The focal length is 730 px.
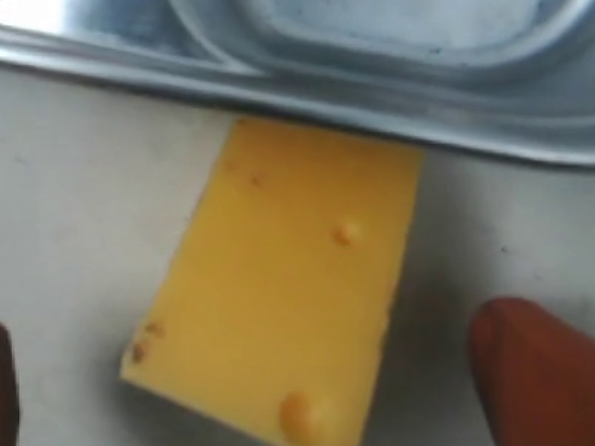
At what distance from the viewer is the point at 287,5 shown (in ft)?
0.45

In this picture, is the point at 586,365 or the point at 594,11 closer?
the point at 586,365

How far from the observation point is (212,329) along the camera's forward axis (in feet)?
0.34

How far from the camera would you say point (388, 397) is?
0.15m

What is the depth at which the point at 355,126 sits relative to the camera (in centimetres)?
8.2

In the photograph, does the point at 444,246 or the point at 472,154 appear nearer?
the point at 472,154

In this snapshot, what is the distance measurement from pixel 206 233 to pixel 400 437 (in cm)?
6.4

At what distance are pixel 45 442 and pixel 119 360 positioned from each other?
0.02 metres

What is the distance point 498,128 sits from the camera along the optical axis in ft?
0.27

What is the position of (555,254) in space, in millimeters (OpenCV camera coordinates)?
(49, 6, 144)

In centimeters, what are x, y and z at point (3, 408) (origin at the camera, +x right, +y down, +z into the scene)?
(-4.6, 2.9, 11.4)

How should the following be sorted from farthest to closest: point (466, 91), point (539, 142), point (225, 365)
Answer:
point (466, 91), point (225, 365), point (539, 142)

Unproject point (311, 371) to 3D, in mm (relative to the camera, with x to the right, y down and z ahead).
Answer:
(2, 21, 105)

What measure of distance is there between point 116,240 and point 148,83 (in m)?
0.07

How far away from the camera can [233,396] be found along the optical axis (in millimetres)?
101

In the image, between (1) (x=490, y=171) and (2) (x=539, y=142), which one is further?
(1) (x=490, y=171)

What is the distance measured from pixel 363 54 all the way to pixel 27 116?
2.64 inches

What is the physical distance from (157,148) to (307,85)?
61 millimetres

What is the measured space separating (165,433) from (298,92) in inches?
3.54

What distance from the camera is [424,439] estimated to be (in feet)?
0.48

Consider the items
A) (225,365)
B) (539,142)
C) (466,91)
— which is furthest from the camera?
(466,91)

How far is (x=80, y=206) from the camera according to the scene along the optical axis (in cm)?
14.3

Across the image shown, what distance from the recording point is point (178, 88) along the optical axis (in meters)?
0.08
